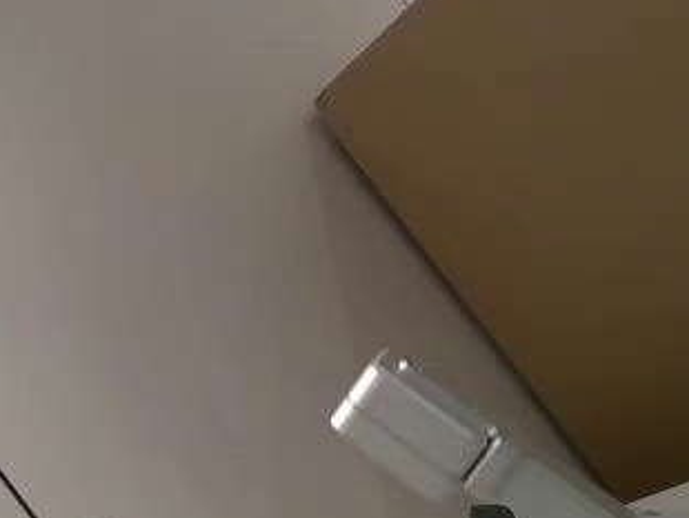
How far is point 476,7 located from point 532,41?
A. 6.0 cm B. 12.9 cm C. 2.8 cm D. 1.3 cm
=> A
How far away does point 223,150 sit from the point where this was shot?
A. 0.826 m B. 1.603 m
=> A
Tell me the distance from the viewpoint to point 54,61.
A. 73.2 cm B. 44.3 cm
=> A
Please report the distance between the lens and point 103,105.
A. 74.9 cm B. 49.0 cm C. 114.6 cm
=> A
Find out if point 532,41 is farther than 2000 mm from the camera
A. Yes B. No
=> B
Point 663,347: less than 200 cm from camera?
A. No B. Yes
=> B
